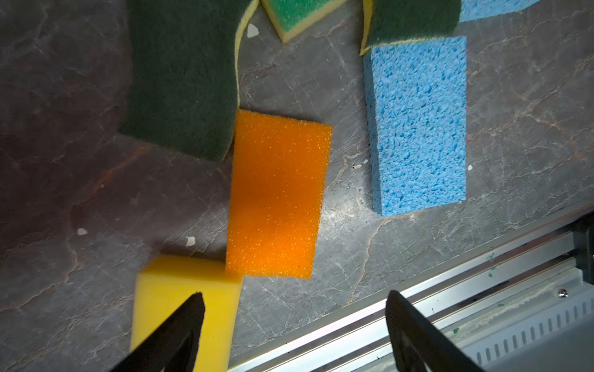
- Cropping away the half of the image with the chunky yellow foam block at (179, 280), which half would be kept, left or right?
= right
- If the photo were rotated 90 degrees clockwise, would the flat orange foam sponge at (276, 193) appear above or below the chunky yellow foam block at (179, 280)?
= below
